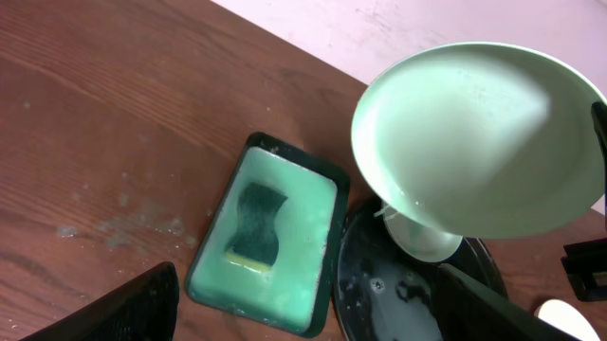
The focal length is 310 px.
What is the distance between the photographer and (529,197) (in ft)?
0.824

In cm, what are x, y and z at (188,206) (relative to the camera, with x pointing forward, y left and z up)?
(44.2, 16.9, -5.2)

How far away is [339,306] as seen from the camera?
0.452 meters

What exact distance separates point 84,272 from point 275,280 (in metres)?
0.233

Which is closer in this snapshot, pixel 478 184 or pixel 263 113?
pixel 478 184

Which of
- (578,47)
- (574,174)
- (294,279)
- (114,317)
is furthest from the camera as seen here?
(578,47)

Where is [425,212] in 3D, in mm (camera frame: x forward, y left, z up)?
(309, -120, -42)

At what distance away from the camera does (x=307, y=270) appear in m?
0.459

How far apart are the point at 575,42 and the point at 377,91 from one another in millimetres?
545

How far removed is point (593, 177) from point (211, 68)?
56.2cm

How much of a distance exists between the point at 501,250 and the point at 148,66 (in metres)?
0.777

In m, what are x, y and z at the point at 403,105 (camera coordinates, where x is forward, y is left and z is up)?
(0.261, -0.083, 0.055)

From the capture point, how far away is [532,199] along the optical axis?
24.9cm

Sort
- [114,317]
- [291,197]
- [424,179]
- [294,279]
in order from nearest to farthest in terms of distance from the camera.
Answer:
[114,317]
[424,179]
[294,279]
[291,197]

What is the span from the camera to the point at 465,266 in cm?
58.0

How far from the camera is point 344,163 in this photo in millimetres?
593

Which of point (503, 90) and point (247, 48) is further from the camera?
point (247, 48)

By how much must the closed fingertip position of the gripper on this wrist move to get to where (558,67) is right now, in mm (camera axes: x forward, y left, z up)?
(87, -152, 95)

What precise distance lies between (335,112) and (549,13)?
1.340ft

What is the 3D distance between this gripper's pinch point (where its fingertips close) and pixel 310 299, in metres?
0.377

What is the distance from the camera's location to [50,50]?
0.473 metres

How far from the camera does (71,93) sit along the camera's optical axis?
0.454 metres

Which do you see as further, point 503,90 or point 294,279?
point 294,279

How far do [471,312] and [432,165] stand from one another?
24.3 centimetres

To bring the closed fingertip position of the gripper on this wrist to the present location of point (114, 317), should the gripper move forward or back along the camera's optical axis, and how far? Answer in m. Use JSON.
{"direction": "back", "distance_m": 0.030}

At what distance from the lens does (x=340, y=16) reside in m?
0.624

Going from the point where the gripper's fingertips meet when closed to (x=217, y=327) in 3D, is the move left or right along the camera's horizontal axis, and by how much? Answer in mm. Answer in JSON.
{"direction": "left", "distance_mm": 110}
